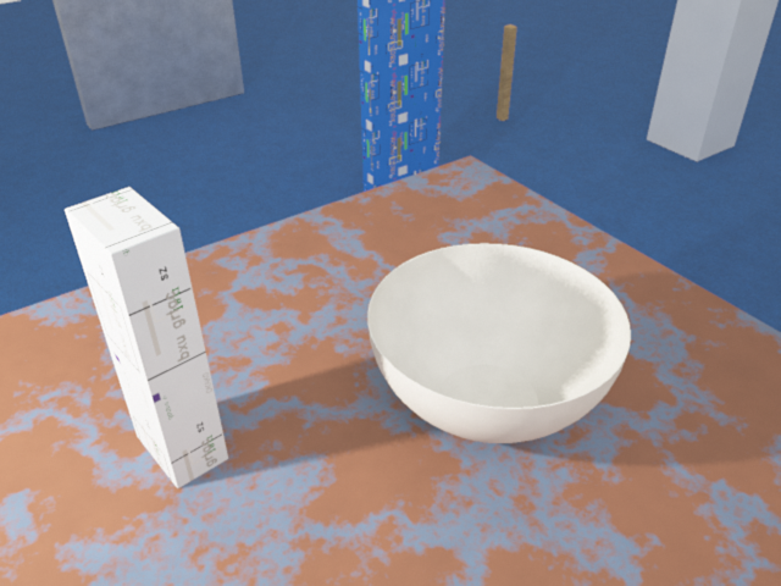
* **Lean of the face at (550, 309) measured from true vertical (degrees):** 31 deg
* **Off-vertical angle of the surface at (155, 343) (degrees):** 0 deg
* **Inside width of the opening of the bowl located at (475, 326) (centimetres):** 24 cm
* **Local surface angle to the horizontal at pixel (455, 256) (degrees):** 84 deg
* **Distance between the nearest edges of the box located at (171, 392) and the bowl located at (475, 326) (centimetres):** 14 cm
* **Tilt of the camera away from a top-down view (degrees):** 53 deg
